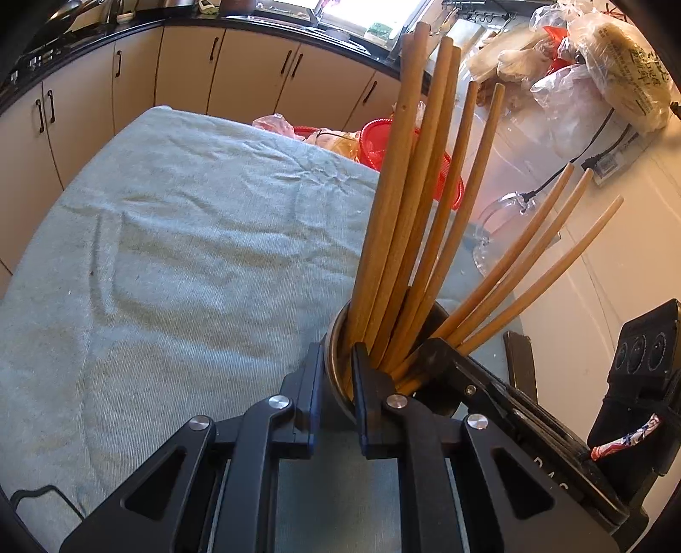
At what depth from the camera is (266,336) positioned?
20.0cm

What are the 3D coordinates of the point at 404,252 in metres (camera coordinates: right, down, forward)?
(0.028, -0.013, 0.106)

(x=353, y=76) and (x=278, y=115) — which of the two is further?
(x=353, y=76)

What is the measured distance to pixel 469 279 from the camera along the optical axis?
364 millimetres

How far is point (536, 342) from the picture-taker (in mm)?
432

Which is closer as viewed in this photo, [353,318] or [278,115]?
[353,318]

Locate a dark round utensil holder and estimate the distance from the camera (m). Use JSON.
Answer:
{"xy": [336, 362], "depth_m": 0.119}

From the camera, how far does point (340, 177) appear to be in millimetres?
343

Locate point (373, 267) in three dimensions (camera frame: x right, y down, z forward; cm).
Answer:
(1.4, -0.7, 10.6)

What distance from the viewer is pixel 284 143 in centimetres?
33.3

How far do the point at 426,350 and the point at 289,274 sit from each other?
0.483ft

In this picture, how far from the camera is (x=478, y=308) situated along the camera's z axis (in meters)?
0.124

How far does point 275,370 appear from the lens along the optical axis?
0.623 ft

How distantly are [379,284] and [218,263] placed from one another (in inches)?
6.24

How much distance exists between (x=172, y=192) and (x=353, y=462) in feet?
1.004

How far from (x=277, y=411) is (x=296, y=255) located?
0.190 metres

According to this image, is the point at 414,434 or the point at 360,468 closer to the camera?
the point at 414,434

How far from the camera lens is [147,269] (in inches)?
6.98
